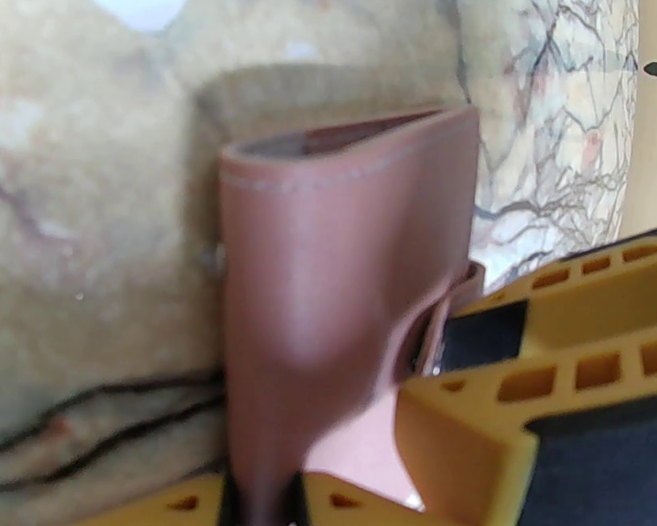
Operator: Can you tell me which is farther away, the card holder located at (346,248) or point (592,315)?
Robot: point (592,315)
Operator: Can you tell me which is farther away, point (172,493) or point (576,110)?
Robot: point (576,110)
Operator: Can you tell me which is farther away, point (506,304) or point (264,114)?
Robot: point (506,304)
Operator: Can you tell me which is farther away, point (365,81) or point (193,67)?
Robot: point (365,81)
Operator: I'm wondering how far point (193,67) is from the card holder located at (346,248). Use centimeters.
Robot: 3.2 cm
